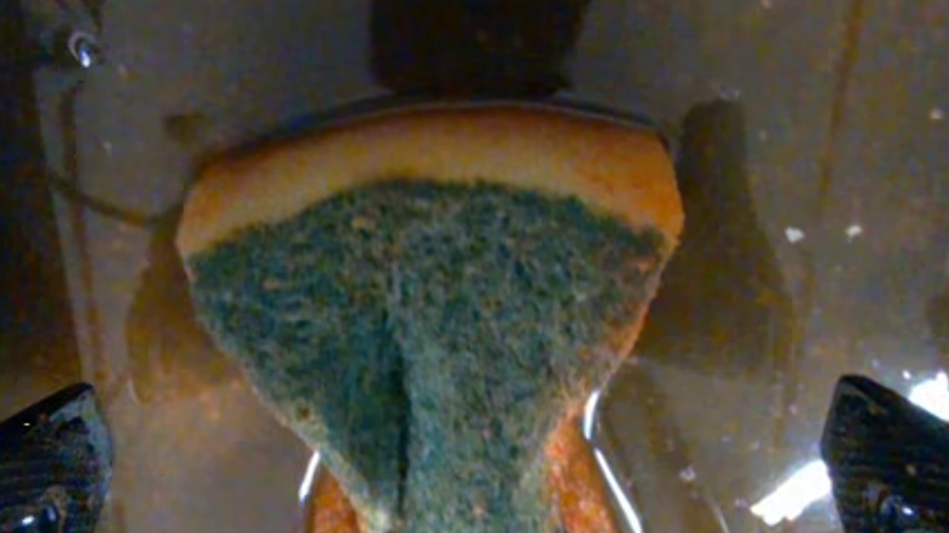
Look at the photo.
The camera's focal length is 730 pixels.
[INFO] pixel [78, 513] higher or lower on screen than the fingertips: lower
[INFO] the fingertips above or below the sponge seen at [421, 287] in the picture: below
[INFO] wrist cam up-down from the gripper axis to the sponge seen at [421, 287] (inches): up: 1.0
